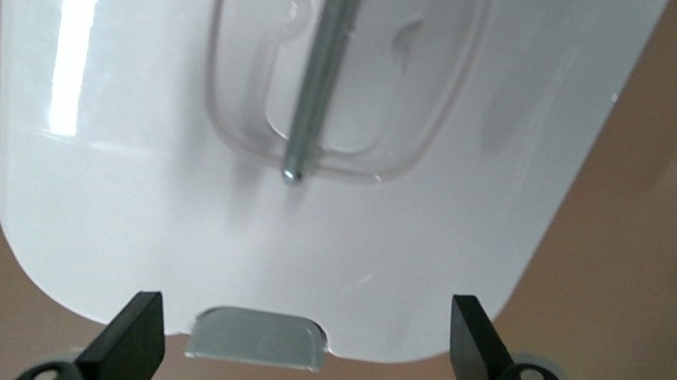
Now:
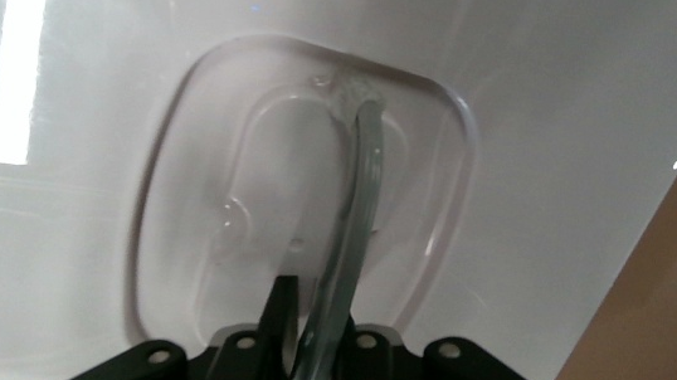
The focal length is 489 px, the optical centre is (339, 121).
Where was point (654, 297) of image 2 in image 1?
[663, 177]
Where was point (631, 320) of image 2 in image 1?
[641, 200]
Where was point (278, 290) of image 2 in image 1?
on the gripper
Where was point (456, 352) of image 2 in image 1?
on the gripper
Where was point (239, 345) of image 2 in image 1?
on the gripper
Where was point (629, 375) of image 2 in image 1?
[639, 255]
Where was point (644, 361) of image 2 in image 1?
[653, 241]
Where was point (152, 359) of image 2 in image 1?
on the gripper
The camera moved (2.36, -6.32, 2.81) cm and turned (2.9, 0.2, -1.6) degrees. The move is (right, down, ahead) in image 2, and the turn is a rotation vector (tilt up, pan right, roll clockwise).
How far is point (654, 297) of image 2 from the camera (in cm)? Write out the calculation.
Match in image 1: (663, 177)
Lens distortion: small
With the camera's turn undone = (663, 177) rotated by (-2.9, -0.2, 1.6) degrees = (661, 211)
Shift in y = 211 - 297 = -86 px
Pixels from centre = 211 - 121 = 90 px
Depth = (focal length * move down - pixels from centre * move ahead) / shift = (489 * (-6.32) - 90 * 2.81) / (-86) = (-3090.48 - 252.9) / (-86) = -3343.38 / (-86) = 38.9 cm
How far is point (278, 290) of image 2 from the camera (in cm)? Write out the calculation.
Match in image 1: it moves with the camera, so can't triangulate
Depth: about 14.9 cm
